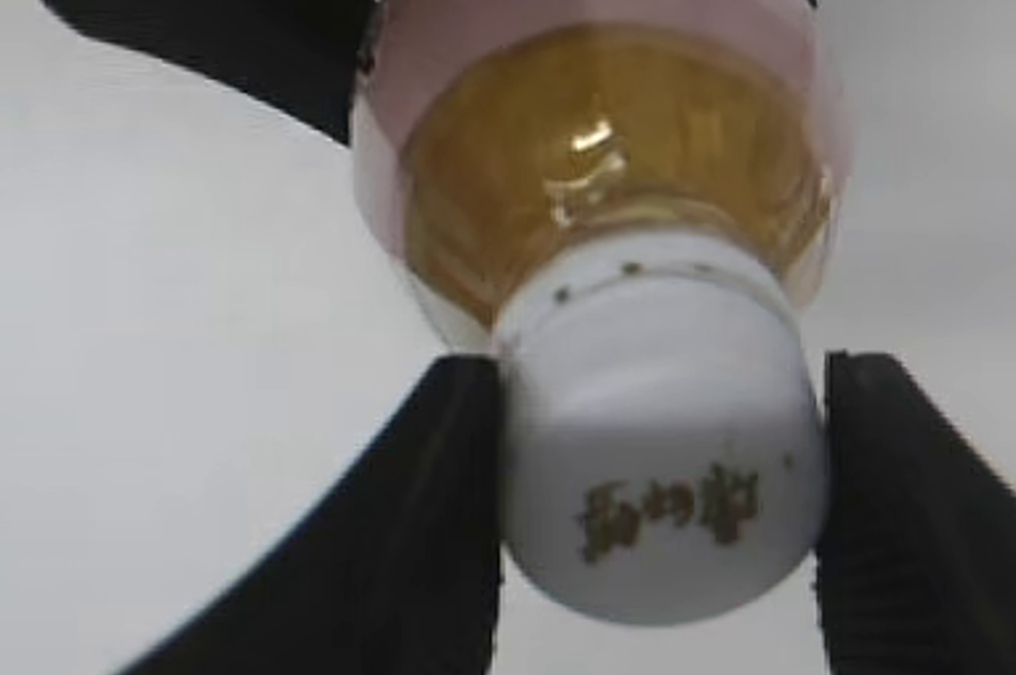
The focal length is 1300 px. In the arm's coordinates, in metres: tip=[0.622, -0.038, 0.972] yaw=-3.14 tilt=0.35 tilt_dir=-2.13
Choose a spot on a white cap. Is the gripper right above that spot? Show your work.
White cap: pixel (660, 474)
Where the gripper would land: (667, 446)
Gap right in the picture ≈ -0.004 m
Gap up in the picture ≈ 0.003 m
Picture right, in the arm's axes = (cos(yaw), sin(yaw)) = (cos(-3.14), sin(-3.14)) = (-1.000, -0.002)
Picture up, in the arm's axes = (-sin(yaw), cos(yaw)) = (0.002, -1.000)
Move = gap right × picture right + gap up × picture up = -0.004 × (-1.000, -0.002) + 0.003 × (0.002, -1.000) = (0.004, -0.003) m
Goal = tip + move = (0.622, -0.038) + (0.004, -0.003) = (0.626, -0.041) m
Distance to move = √(0.004² + (-0.003)²) = 0.005 m
Lined up (within 0.02 m)? 0.005 < 0.02, so yes
